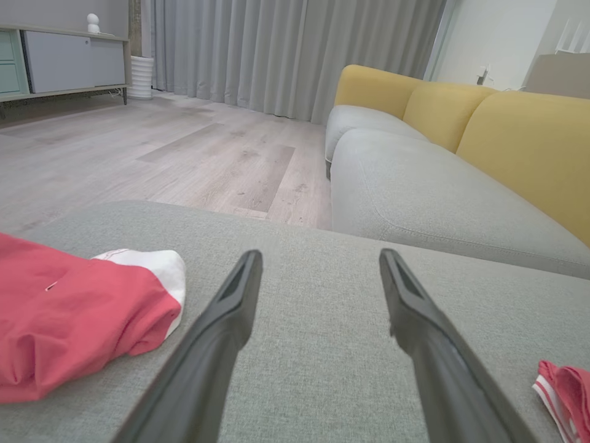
Distance of the point at (98, 175) from the lens (metres)? 1.32m
how far the point at (466, 290) from the point at (173, 96)
(Unit: metres) 3.77m
Give the depth of the point at (466, 290) relative to the camera. (Unit: metres) 0.32m
Which is further into the scene, the point at (173, 96) or the point at (577, 91)? The point at (173, 96)
Find the depth of the point at (522, 245). (Unit: metres) 0.57m
Work out how far the point at (295, 104) is from the camera's viewpoint. (Unit: metres) 3.53m
Let me know whether the point at (270, 56) is farther from the camera than 6m. No
